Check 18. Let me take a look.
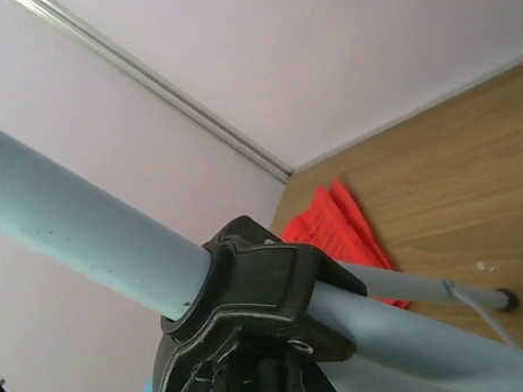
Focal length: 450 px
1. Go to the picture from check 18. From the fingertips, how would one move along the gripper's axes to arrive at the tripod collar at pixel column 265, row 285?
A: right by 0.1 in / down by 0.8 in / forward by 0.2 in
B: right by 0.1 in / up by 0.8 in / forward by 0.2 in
B: right by 0.1 in / up by 0.8 in / forward by 0.2 in
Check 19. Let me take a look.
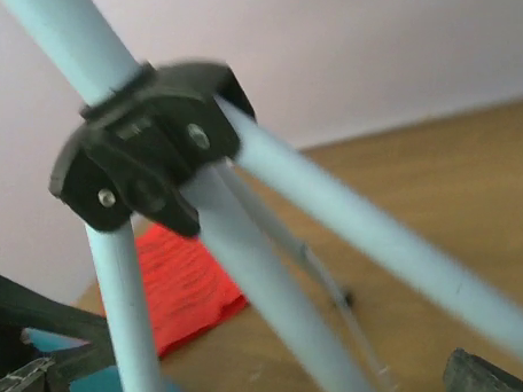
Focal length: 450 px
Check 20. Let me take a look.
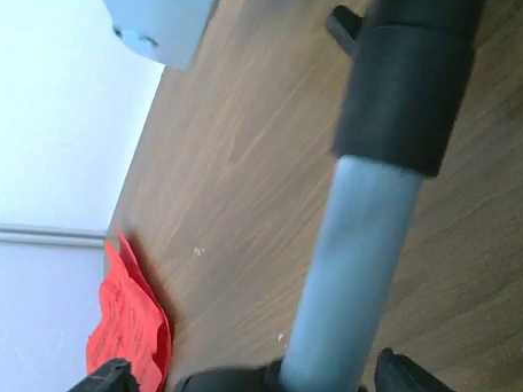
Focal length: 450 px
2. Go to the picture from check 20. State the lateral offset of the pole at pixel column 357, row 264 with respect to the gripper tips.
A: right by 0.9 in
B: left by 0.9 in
A: right by 0.9 in
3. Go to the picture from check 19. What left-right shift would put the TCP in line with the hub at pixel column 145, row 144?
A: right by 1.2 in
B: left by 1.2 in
B: left by 1.2 in
